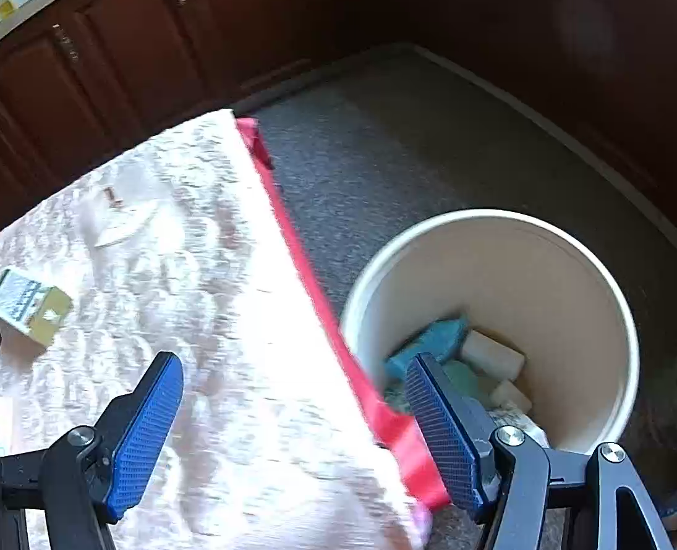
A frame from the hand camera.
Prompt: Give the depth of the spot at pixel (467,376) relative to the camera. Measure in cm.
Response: Depth: 48.3 centimeters.

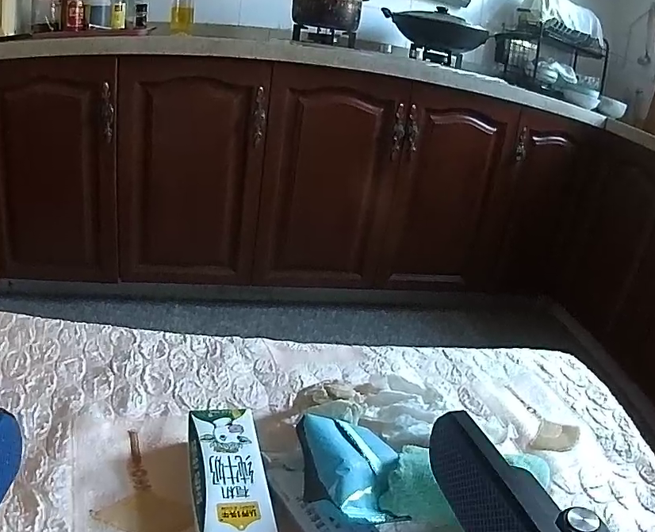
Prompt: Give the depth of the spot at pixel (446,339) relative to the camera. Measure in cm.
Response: Depth: 158.2 centimeters.

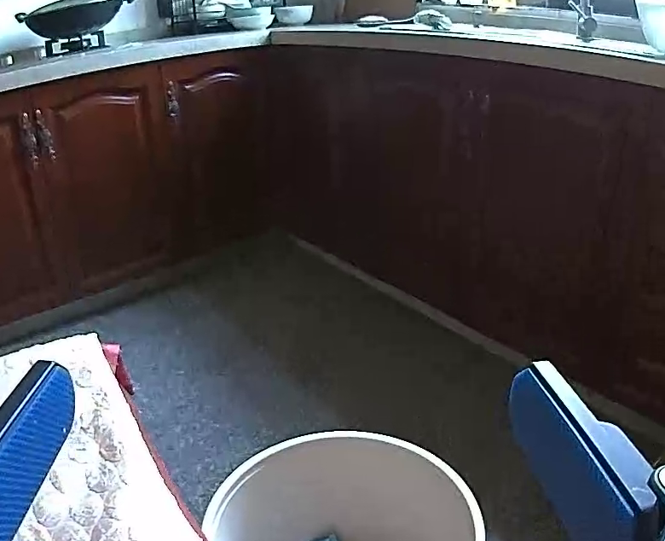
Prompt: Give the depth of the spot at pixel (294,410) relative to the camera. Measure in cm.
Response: Depth: 126.5 centimeters.

